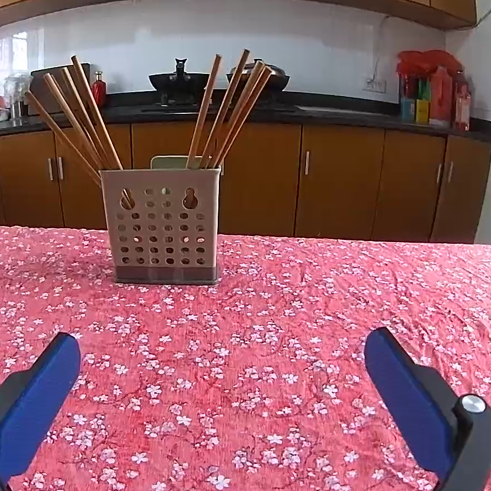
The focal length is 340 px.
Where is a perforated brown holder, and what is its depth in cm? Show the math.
Location: (163, 238)
Opposite edges: (158, 283), (160, 158)
Apparent span = sqrt((160 - 158)**2 + (283 - 158)**2) = 125 px
Physical span ~ 15.7 cm
Distance from the camera = focal length * physical span / apparent span = 340 * 15.7 / 125 = 42.7 cm
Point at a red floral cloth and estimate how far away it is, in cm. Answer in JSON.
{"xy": [225, 446], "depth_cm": 21.5}
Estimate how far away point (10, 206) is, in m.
1.583
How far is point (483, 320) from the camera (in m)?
0.332
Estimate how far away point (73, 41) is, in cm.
177.6
